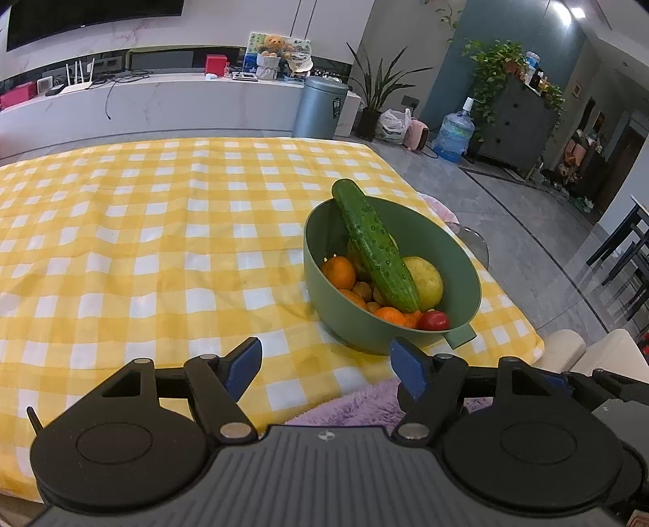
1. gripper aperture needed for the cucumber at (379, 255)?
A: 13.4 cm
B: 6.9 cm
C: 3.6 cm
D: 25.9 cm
C
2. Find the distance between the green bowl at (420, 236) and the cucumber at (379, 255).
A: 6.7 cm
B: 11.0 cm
B
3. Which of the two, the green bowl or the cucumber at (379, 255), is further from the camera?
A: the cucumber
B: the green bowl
B
